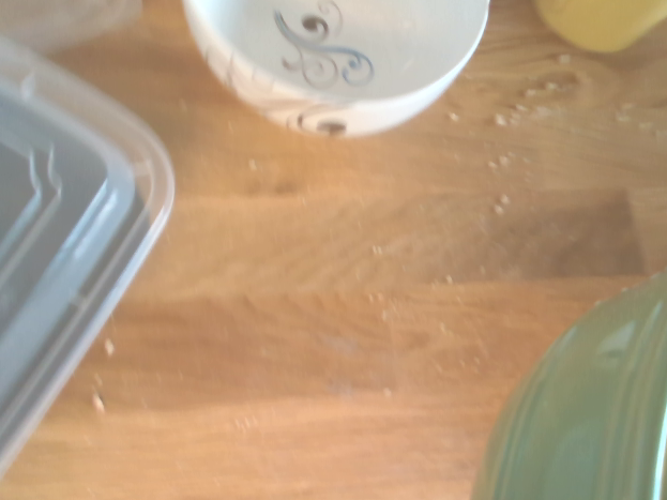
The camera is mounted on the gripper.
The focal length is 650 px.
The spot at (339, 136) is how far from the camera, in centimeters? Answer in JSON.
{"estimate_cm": 32.8}
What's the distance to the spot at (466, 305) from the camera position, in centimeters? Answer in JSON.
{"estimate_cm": 31.6}
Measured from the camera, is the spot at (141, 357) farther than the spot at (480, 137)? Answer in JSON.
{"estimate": false}
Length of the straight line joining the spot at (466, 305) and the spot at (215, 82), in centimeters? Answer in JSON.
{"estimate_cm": 16.5}
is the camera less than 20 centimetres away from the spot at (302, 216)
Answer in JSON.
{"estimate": false}
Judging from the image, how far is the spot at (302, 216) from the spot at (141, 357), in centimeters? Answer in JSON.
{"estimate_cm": 9.7}
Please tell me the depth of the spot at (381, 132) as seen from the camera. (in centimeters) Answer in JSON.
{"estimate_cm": 33.4}
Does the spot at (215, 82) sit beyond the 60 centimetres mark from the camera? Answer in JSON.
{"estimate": false}
